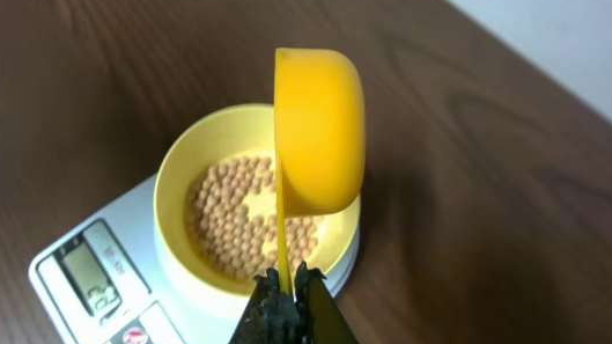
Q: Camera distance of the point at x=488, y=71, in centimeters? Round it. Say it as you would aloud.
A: Forty centimetres.
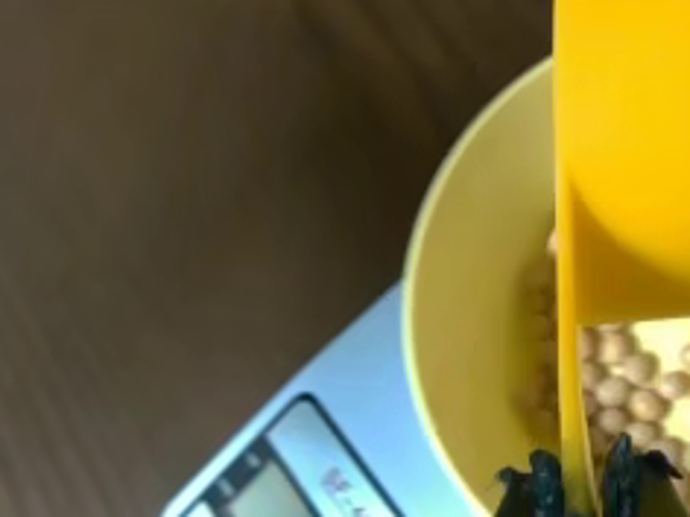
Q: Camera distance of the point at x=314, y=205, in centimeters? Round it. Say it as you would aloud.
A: Thirty-one centimetres.
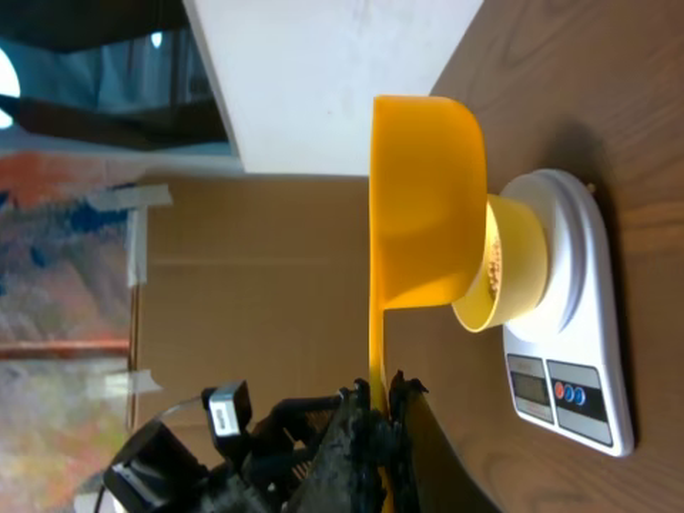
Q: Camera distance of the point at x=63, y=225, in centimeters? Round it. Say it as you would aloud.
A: One hundred fourteen centimetres.
